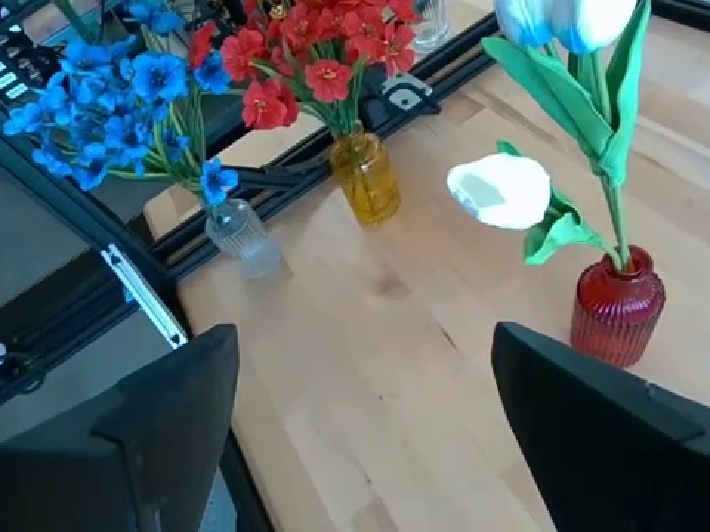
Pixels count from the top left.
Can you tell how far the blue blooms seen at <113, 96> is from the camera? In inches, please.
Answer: 13 in
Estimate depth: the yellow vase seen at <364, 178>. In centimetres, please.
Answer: 53 cm
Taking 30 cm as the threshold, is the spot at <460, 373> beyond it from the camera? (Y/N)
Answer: Y
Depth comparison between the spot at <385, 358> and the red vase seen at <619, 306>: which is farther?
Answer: the spot at <385, 358>
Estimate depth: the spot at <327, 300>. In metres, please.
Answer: 0.55 m
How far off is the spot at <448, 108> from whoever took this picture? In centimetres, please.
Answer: 66 cm
